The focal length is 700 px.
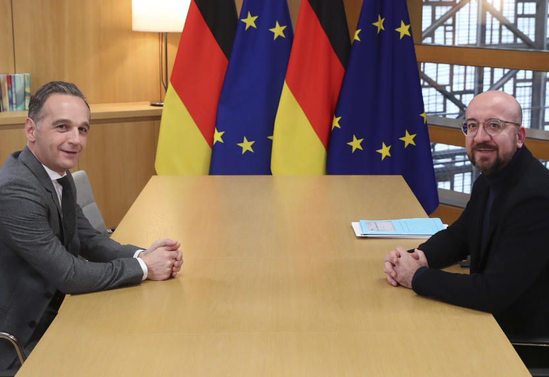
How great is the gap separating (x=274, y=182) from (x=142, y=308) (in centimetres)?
159

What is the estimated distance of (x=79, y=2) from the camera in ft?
16.2

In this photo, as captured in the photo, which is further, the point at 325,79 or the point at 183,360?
the point at 325,79

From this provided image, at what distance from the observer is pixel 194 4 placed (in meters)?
4.28

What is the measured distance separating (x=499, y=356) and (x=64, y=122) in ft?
4.50

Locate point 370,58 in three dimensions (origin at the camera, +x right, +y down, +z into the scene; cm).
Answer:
(57, -77, 418)

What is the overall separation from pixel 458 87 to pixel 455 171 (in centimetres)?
62

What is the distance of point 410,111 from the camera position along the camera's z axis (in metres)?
4.18

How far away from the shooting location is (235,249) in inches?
93.0

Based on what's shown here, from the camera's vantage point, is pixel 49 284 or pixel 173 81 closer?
pixel 49 284

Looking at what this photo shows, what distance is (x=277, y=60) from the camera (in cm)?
428

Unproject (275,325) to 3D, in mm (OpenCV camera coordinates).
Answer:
(3, 343, 1761)

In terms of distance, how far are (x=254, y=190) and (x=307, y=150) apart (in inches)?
40.4

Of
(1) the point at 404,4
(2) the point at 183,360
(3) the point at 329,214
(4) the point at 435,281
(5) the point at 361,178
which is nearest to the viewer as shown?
(2) the point at 183,360

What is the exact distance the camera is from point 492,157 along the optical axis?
206 cm

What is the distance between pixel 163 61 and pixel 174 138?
1.22 meters

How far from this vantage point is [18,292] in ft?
6.87

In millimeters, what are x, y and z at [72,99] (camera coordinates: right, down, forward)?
(-607, -267, 2109)

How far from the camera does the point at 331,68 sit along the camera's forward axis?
14.0 feet

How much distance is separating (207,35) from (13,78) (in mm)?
1375

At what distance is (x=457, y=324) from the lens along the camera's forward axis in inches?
69.6

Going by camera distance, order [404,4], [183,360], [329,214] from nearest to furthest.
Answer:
[183,360]
[329,214]
[404,4]

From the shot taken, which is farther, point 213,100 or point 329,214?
point 213,100
